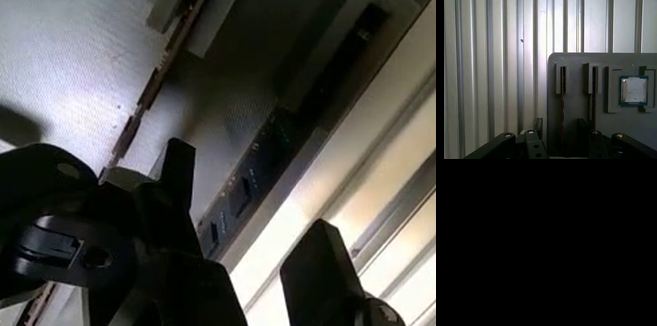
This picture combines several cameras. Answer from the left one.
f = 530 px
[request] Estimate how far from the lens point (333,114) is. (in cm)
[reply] Approximately 13.1 centimetres.
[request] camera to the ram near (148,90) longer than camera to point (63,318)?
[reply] nope
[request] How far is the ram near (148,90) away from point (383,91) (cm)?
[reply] That's roughly 6.9 centimetres.
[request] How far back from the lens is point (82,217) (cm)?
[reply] It's about 10.4 centimetres away.
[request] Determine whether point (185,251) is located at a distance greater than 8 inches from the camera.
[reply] nope
